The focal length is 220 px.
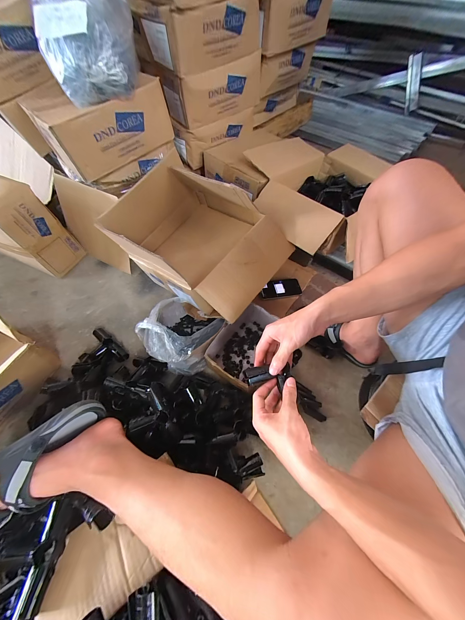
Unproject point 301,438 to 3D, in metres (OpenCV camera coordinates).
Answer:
(0.095, 0.179, 0.310)

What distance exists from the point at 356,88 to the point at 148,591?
2420 mm

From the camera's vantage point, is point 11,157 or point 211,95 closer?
point 211,95

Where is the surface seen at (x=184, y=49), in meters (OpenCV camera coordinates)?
(-0.147, -0.798, 0.688)

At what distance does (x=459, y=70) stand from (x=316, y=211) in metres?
1.506

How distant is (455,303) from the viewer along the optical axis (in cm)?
37.6

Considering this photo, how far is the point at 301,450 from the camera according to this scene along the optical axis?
300 millimetres

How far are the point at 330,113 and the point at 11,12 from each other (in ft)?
5.336

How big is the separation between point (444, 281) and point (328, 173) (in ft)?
2.407

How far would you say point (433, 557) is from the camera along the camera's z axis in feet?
0.710

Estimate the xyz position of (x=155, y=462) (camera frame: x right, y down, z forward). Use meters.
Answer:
(-0.134, 0.264, 0.388)

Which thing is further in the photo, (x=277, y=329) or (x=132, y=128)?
(x=132, y=128)

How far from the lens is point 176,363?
537mm

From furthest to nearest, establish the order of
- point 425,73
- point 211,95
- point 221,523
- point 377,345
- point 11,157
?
point 425,73
point 11,157
point 211,95
point 377,345
point 221,523

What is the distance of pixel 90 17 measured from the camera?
506 mm

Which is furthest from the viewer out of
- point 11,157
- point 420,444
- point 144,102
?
point 11,157

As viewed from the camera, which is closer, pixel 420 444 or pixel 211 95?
pixel 420 444

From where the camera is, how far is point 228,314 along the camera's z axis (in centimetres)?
59.6

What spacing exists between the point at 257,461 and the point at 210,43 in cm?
115.2

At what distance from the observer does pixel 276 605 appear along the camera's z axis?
0.775 feet

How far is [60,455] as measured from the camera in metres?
0.372

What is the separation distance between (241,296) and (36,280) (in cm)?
79.8

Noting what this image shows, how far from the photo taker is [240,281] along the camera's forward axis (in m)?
0.606
